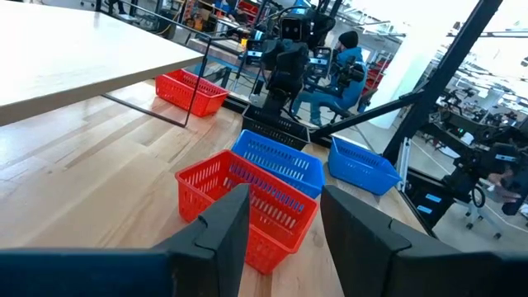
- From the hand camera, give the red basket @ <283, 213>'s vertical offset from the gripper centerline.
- down: 0.150 m
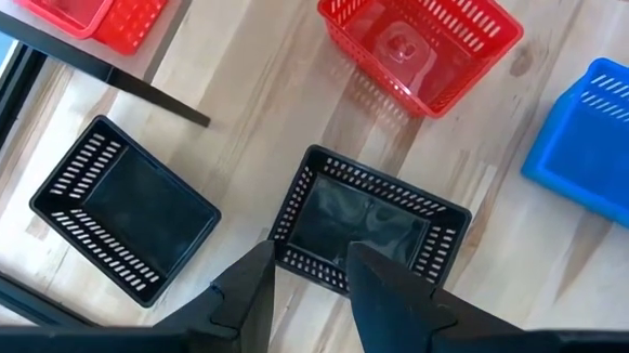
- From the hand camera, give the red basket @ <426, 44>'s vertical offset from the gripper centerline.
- up: 0.082 m
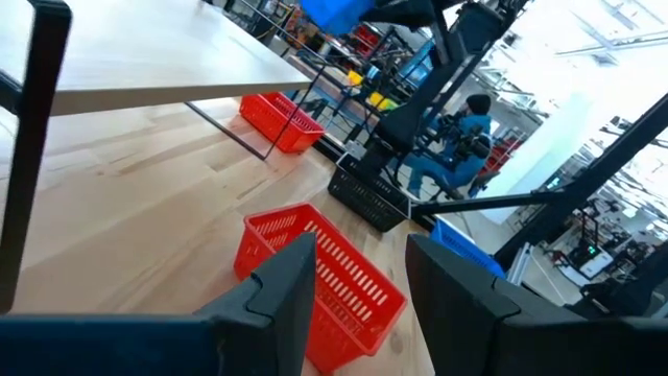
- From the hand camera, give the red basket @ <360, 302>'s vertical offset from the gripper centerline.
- down: 0.183 m
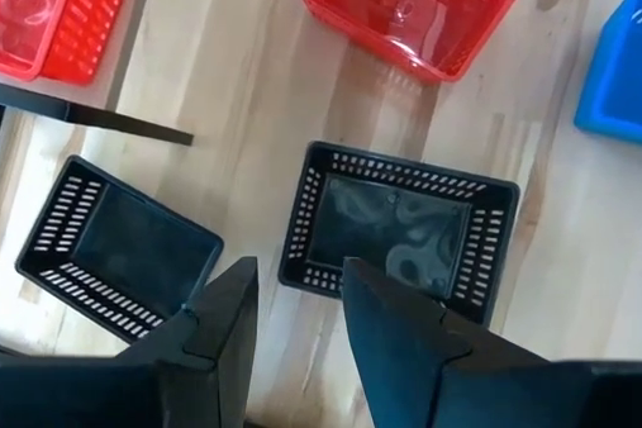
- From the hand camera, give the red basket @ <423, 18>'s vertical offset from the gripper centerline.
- up: 0.089 m
